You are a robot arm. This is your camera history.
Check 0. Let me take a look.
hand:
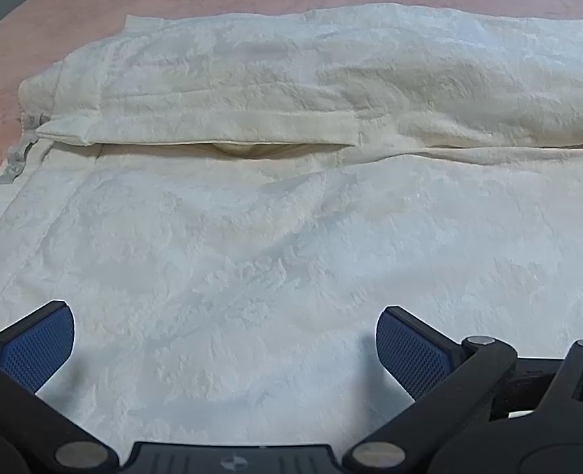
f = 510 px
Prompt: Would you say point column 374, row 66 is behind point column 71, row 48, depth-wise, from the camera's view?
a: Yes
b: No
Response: b

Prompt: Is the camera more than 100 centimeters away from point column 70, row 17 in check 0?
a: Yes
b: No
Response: b

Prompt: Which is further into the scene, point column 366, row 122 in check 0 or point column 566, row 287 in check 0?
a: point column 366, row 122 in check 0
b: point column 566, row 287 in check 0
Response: a

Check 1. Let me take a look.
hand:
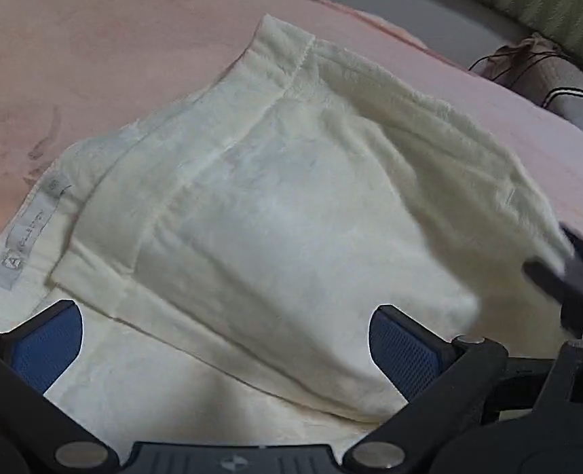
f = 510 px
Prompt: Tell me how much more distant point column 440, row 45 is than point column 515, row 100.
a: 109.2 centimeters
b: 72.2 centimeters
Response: b

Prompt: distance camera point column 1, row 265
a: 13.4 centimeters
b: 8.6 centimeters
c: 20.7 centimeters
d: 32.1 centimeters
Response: c

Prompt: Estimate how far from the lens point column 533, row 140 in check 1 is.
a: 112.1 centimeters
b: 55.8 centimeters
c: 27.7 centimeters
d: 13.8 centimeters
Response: b

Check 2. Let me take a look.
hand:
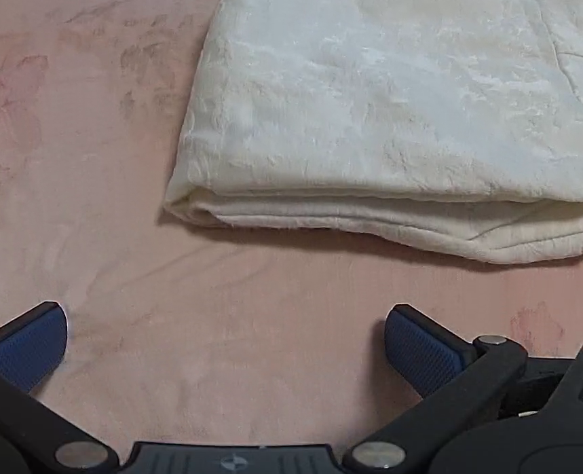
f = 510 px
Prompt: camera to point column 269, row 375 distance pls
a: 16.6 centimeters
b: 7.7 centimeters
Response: a

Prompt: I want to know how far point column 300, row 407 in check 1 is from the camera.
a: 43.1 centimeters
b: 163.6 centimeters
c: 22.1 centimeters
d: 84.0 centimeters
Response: c

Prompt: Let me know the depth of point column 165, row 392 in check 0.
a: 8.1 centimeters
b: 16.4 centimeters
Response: b

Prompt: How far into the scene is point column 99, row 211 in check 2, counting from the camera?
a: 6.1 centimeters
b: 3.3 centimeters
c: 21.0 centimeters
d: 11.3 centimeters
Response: c

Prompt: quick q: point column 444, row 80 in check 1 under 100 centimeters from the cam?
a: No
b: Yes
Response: b

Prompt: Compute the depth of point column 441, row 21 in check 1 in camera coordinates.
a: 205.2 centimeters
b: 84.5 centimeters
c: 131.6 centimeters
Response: c

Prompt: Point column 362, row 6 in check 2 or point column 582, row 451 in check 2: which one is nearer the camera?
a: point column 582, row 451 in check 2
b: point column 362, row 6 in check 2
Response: a

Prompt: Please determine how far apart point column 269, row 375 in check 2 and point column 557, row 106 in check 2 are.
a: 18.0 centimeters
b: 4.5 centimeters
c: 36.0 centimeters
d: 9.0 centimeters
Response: a

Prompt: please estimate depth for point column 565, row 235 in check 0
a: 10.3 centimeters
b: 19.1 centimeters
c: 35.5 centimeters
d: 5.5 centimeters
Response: b

